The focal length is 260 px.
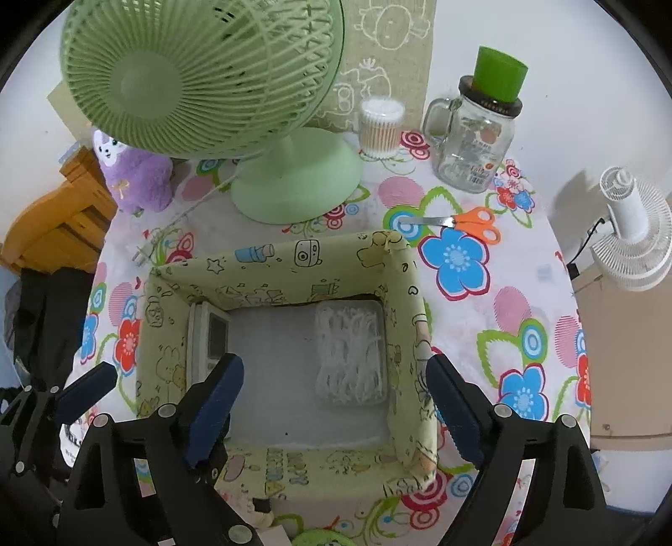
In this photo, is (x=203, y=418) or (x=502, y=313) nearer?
(x=203, y=418)

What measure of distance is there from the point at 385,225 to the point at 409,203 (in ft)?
0.147

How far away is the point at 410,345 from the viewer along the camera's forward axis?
148 mm

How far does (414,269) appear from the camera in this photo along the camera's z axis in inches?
5.83

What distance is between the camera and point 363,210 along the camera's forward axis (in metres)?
0.284

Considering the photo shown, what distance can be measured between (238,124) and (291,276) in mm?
111

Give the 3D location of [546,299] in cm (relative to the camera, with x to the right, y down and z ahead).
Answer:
(24.9, 1.4, 22.7)

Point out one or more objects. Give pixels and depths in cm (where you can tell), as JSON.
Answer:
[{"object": "green cup", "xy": [500, 74]}, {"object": "white remote", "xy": [208, 340], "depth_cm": 19.4}, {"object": "fabric storage box", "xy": [269, 269], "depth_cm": 17.2}, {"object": "desk", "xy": [525, 303], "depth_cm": 22.9}, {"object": "glass mug jar", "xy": [475, 143]}]

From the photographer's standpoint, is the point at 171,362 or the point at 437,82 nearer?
the point at 171,362

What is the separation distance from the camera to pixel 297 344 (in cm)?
22.7

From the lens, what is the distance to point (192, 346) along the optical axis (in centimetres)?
19.0

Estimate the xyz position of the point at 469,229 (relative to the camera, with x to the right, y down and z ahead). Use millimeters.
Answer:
(158, -68, 266)

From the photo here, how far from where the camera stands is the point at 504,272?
0.798 feet

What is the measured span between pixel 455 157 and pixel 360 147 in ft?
0.438

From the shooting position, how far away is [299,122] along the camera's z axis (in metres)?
0.154

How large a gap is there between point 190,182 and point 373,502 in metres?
0.471

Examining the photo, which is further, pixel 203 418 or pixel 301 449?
pixel 301 449

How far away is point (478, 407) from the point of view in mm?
71
